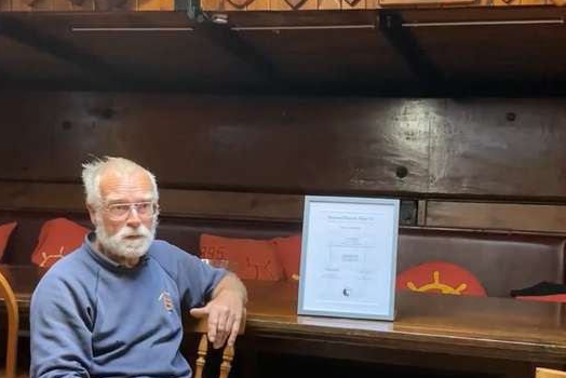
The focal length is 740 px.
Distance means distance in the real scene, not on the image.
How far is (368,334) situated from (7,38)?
2.51m

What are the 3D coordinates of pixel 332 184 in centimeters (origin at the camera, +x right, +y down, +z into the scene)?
(28, -3, 413)

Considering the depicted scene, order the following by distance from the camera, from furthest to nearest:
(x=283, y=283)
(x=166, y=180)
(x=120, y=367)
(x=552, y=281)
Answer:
1. (x=166, y=180)
2. (x=552, y=281)
3. (x=283, y=283)
4. (x=120, y=367)

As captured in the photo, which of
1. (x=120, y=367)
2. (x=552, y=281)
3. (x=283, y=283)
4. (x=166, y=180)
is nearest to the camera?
(x=120, y=367)

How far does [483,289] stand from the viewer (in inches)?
139

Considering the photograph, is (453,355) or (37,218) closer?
(453,355)

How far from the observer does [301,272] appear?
226 cm

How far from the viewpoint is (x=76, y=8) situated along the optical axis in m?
3.06

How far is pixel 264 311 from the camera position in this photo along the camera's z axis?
2.25m

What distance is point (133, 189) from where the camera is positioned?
6.95ft

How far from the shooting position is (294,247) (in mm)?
3818

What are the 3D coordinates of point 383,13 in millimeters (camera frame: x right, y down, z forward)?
(387, -671, 2825)

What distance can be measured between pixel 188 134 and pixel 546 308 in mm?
2532

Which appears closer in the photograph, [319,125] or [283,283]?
[283,283]

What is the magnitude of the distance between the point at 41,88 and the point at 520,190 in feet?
9.72

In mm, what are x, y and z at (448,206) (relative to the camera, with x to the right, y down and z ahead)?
(916, 98, 4035)

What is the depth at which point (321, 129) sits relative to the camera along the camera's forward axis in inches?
163

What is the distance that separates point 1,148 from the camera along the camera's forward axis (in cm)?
466

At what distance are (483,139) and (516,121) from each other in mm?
196

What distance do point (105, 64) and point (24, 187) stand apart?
1.10 metres

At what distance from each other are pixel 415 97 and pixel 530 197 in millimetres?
819

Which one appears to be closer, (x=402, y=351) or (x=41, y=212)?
(x=402, y=351)

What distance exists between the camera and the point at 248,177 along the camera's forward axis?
426 centimetres
